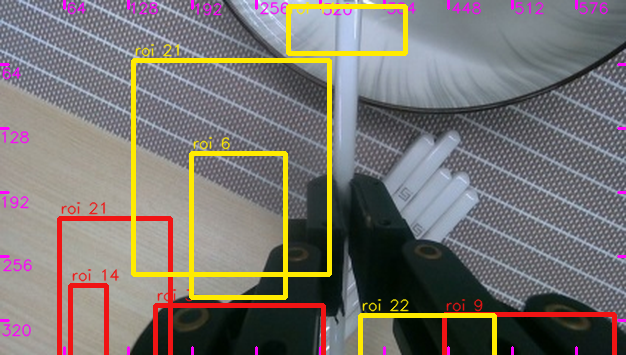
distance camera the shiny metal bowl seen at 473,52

Around 12.6cm

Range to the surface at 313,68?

Around 11.5cm

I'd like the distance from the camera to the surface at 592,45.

Around 10.8cm

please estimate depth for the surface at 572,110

Around 13.6cm

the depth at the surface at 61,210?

Around 16.5cm

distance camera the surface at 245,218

Around 15.6cm

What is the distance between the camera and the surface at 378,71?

Around 12.5cm

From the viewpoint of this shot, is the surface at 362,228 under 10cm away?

Yes

